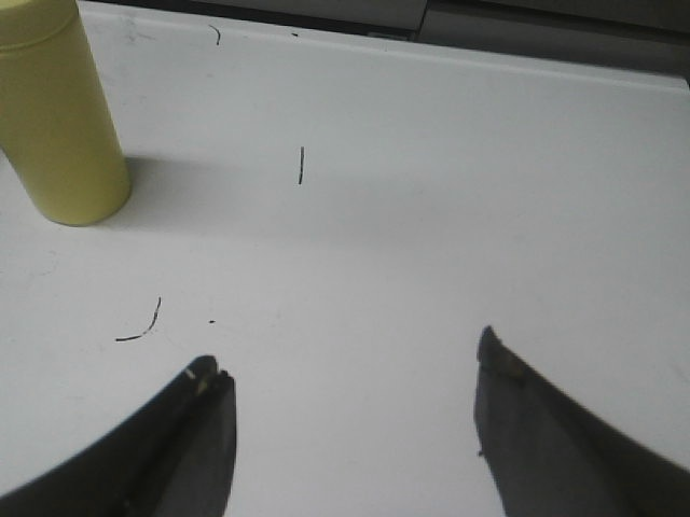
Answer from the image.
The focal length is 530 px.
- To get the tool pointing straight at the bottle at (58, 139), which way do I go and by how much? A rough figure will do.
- 16 cm to the left and 2 cm up
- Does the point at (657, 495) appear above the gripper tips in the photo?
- no
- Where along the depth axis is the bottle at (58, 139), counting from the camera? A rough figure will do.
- 30 cm
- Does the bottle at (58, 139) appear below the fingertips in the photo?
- no
